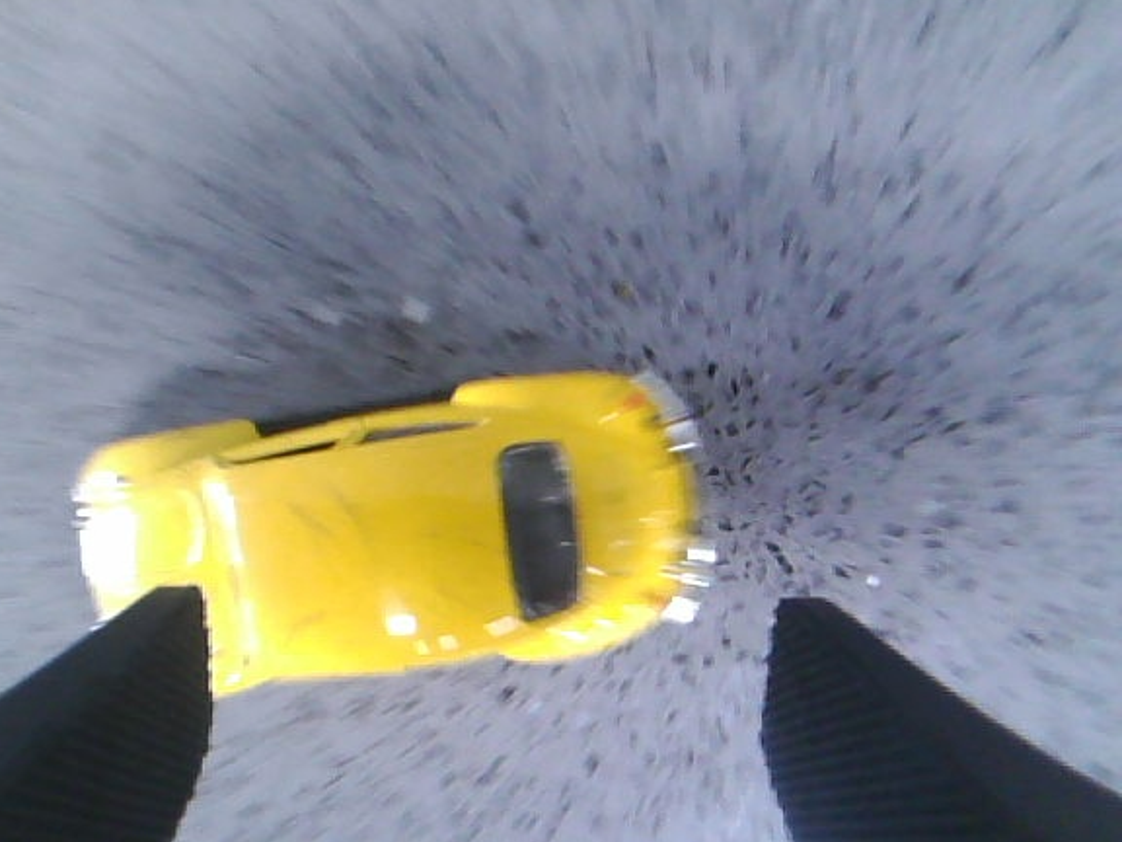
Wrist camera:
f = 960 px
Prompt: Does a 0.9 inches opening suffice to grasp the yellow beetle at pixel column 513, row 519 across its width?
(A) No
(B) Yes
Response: A

